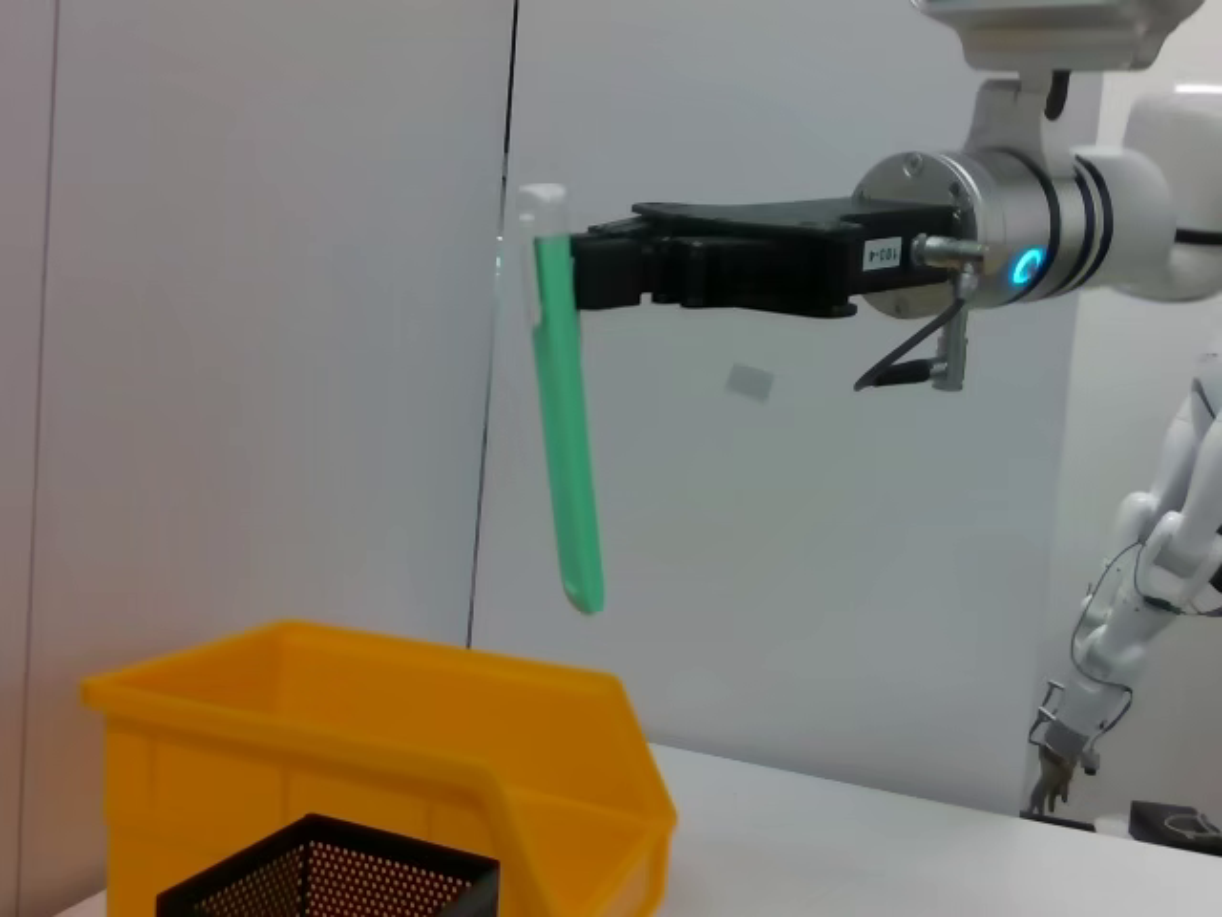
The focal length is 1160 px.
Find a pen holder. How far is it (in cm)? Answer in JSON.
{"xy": [335, 870], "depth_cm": 38.0}
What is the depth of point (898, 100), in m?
0.755
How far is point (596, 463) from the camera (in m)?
0.837
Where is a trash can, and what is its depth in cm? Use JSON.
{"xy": [384, 755], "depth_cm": 42.3}
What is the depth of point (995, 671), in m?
0.758
